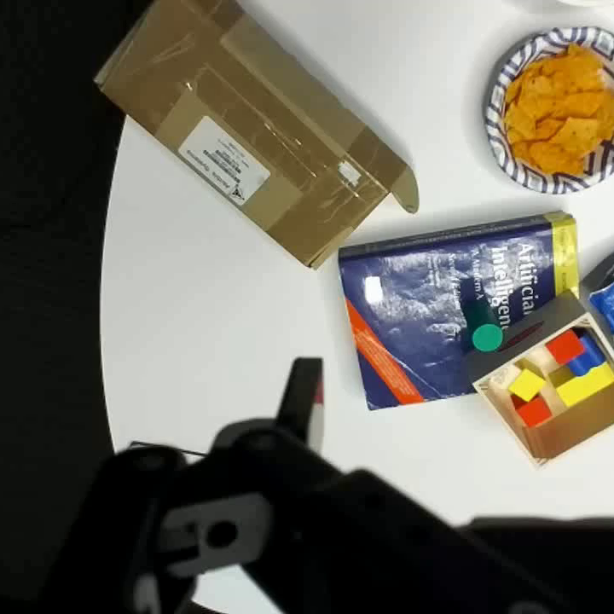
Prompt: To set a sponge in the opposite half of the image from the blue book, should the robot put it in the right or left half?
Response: left

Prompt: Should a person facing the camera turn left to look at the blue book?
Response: yes

